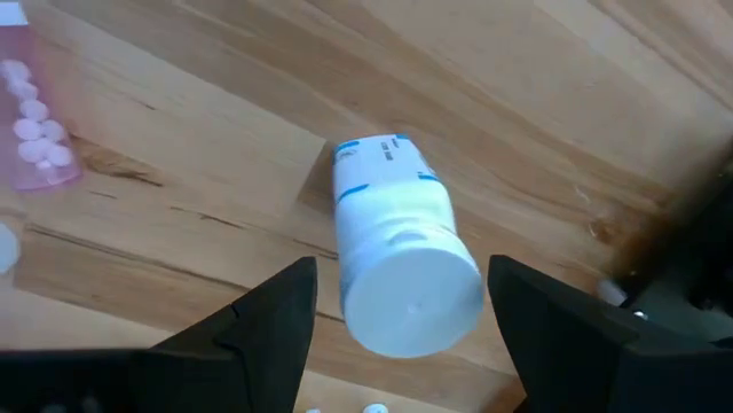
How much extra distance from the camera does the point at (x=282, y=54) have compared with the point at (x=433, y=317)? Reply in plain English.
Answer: The depth gap between the point at (x=433, y=317) and the farther point at (x=282, y=54) is 0.041 meters.
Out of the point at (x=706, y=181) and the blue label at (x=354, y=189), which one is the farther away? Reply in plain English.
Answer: Given the point at (x=706, y=181) and the blue label at (x=354, y=189), the farther one from the lens is the point at (x=706, y=181).
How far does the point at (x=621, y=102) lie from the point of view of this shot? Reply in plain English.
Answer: From the lens, the point at (x=621, y=102) is about 0.171 meters away.
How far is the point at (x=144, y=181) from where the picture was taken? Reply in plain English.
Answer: The camera is separated from the point at (x=144, y=181) by 0.157 meters.
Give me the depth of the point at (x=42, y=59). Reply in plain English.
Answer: The distance from the camera to the point at (x=42, y=59) is 0.133 meters.
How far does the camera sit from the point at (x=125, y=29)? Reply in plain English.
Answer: In camera coordinates, the point at (x=125, y=29) has a depth of 0.132 meters.
